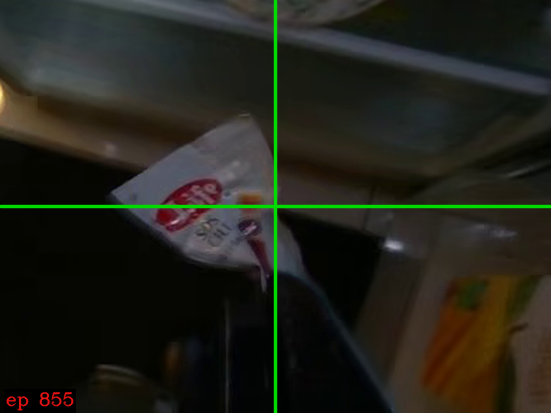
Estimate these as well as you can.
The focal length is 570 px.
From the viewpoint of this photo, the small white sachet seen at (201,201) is 134 millimetres away.
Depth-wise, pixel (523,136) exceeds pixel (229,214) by 233 millimetres.
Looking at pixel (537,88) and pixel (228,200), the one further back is pixel (537,88).
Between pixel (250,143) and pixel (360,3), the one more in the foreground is pixel (250,143).
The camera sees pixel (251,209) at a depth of 132 millimetres.
